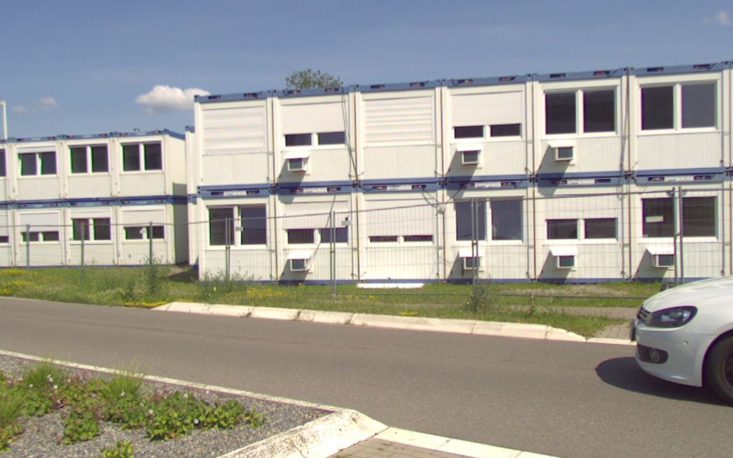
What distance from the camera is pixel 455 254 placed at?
706 inches

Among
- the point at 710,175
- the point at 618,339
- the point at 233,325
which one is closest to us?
the point at 618,339

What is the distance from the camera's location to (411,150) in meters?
18.1

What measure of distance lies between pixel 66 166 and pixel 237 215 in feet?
40.0

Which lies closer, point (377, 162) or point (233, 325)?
point (233, 325)

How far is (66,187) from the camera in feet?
87.9

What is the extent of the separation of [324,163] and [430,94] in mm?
3530

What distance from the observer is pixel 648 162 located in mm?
17162

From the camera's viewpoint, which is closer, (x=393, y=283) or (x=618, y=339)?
(x=618, y=339)

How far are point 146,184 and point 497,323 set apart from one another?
20848 millimetres

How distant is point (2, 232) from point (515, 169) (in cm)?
2232

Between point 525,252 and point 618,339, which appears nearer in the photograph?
point 618,339

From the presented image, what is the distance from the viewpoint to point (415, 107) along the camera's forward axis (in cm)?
1798

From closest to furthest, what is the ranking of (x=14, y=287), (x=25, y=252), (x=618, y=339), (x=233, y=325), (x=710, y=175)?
1. (x=618, y=339)
2. (x=233, y=325)
3. (x=14, y=287)
4. (x=710, y=175)
5. (x=25, y=252)

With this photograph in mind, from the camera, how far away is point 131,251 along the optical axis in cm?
2643

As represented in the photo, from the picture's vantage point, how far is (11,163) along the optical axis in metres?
27.1

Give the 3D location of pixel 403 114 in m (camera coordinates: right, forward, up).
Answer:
(1.05, 18.06, 3.12)

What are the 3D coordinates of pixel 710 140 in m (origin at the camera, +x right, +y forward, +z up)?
(8.91, 16.96, 2.23)

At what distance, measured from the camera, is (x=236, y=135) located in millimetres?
18751

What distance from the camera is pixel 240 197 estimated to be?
739 inches

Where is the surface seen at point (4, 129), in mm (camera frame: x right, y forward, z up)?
(-19626, 33684, 5244)

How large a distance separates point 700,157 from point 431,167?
692 centimetres

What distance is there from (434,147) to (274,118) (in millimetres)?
4722
